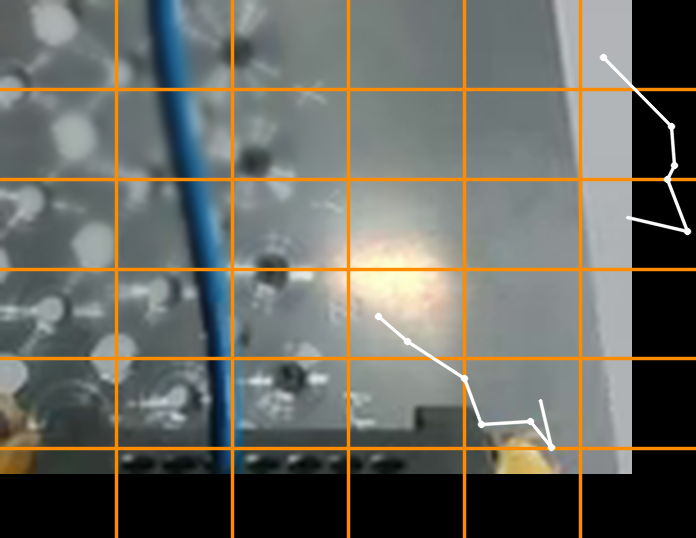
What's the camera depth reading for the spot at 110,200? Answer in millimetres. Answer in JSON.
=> {"result_mm": 238}
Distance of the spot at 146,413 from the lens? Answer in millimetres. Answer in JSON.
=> {"result_mm": 239}
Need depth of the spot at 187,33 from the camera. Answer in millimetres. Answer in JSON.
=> {"result_mm": 241}
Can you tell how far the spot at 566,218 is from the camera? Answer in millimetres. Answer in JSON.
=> {"result_mm": 260}
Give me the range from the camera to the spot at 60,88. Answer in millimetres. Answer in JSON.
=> {"result_mm": 235}
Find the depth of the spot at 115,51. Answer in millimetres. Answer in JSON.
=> {"result_mm": 238}
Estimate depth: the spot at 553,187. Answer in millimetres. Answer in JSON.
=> {"result_mm": 260}
